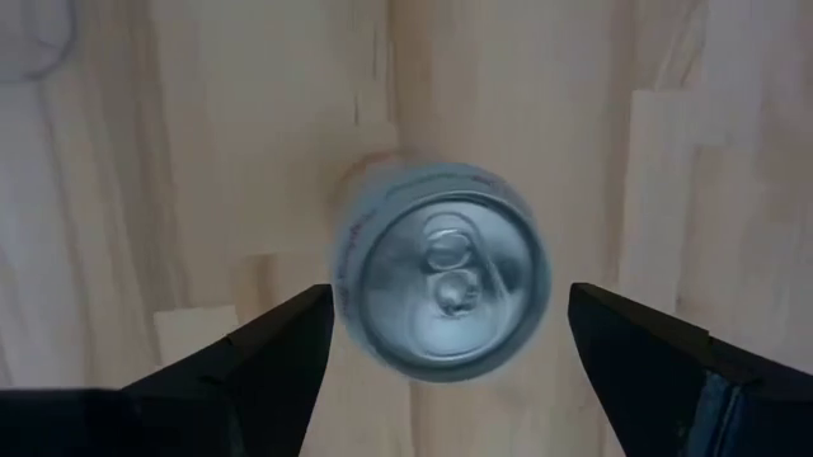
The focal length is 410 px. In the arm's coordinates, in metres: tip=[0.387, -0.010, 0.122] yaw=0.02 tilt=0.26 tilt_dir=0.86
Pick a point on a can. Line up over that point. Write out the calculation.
Can: at (441, 272)
Going straight down, the gripper lands at: (446, 304)
Gap right in the picture: about -0.002 m
Gap up in the picture: about 0.009 m
Picture right, in the arm's axes = (cos(yaw), sin(yaw)) = (cos(0.02), sin(0.02)) = (1.000, 0.020)
Picture up, in the arm's axes = (-sin(yaw), cos(yaw)) = (-0.020, 1.000)
Move = gap right * picture right + gap up * picture up = -0.002 * (1.000, 0.020) + 0.009 * (-0.020, 1.000) = (-0.002, 0.009) m
Goal = tip + move = (0.387, -0.010) + (-0.002, 0.009) = (0.385, -0.001) m
Distance to move = sqrt((-0.002)^2 + 0.009^2) = 0.009 m
Lined up before moving (within 0.02 m)? 0.009 < 0.02, so yes
